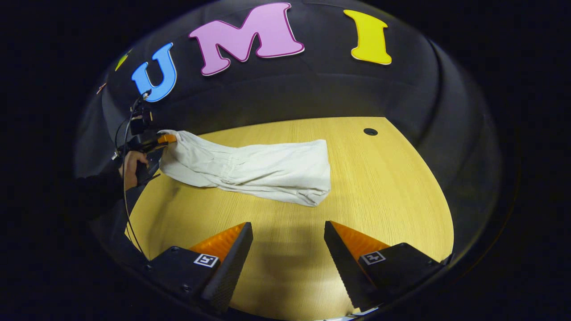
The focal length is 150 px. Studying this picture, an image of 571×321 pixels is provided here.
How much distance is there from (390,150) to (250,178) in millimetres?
427

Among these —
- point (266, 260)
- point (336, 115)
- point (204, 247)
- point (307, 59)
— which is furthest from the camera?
point (336, 115)

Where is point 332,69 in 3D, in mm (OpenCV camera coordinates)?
(155, -367, 366)

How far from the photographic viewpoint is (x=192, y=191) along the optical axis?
0.390m

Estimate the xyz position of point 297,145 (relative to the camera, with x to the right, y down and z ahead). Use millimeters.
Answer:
(33, -66, 433)

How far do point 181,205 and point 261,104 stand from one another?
0.508m

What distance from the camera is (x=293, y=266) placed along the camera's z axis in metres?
0.196

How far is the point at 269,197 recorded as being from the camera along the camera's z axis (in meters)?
0.330

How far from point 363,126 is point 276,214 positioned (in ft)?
1.539

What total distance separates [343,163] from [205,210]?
0.406 m

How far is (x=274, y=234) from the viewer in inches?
10.09

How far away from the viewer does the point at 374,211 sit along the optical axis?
0.800 feet

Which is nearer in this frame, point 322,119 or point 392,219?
point 392,219

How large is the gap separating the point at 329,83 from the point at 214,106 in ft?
1.552

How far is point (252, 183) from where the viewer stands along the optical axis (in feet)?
1.161

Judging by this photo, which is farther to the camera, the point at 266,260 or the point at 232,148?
the point at 232,148

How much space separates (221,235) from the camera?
106 millimetres

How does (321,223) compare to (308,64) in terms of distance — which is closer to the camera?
(321,223)

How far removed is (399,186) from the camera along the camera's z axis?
0.872 ft

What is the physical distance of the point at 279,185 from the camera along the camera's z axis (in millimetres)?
324

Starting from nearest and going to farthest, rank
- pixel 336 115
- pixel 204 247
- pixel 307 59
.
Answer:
pixel 204 247 → pixel 307 59 → pixel 336 115

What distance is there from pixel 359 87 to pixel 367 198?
0.446 m

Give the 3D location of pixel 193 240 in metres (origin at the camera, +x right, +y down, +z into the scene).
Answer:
(-0.238, 0.220, 0.256)
